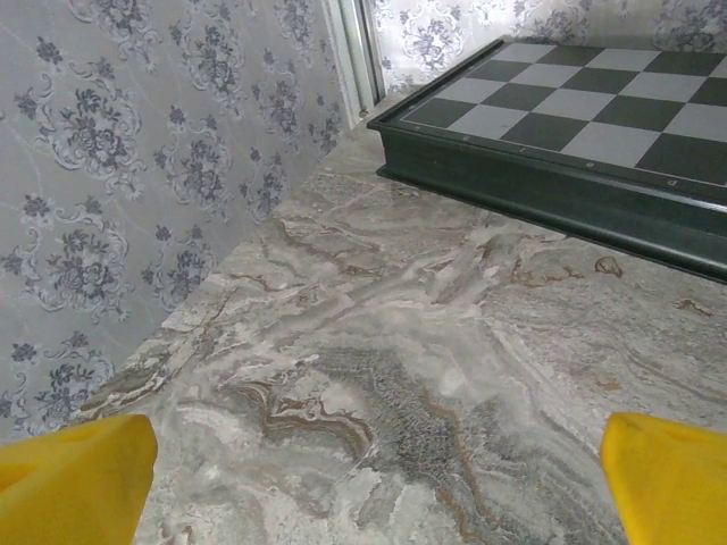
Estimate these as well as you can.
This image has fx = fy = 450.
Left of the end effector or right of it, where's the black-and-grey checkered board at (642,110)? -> Going by the photo, right.
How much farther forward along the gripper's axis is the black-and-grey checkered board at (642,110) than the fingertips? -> Around 21.8 centimetres forward.
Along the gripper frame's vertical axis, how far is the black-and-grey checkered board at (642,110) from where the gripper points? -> Shift 4.5 centimetres up.
